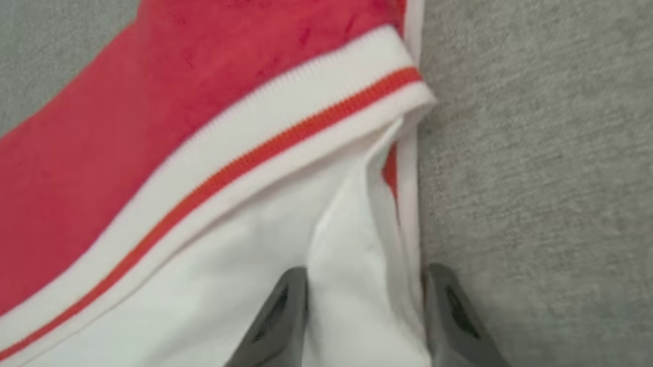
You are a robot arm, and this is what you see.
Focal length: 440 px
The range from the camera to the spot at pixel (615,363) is 2.6 inches.
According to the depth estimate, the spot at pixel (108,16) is 6.5 inches from the camera.
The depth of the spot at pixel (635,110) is 2.8 inches.
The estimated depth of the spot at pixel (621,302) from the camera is 2.6 inches.
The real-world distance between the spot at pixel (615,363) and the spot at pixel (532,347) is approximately 0.5 inches.
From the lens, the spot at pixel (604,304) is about 2.7 inches away.
